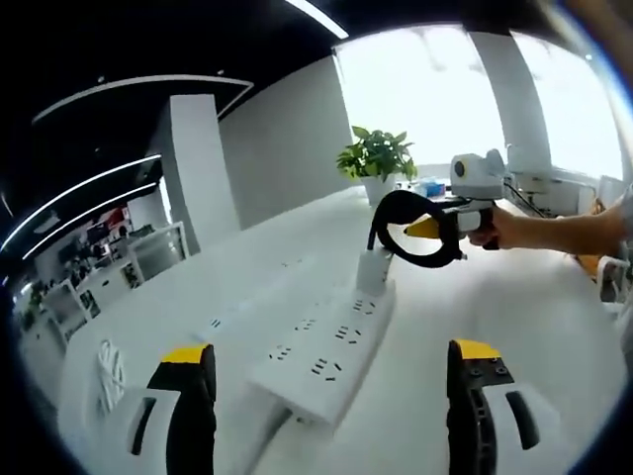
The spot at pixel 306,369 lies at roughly 155 mm from the camera.
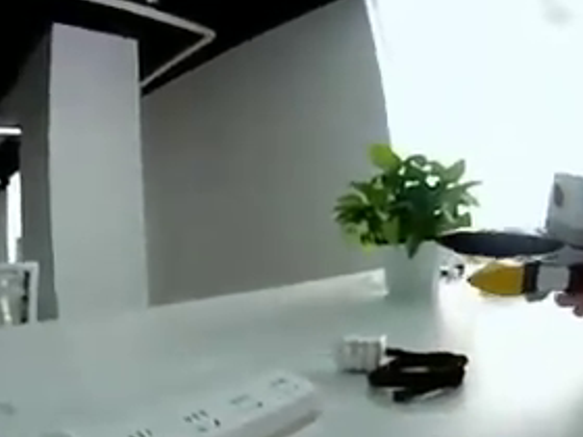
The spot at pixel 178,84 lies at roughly 3508 mm from the camera.
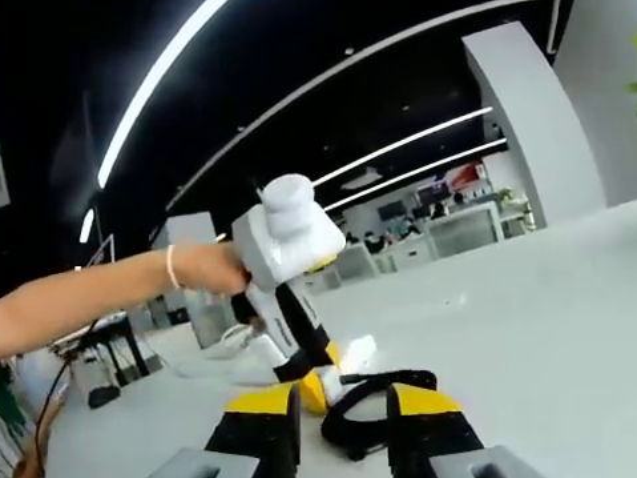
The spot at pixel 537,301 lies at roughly 271 mm from the camera.
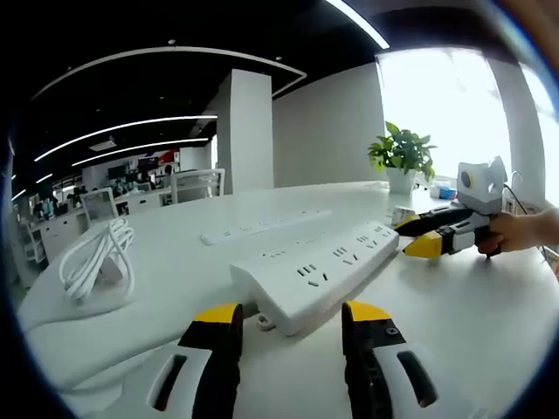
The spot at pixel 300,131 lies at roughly 2918 mm from the camera.
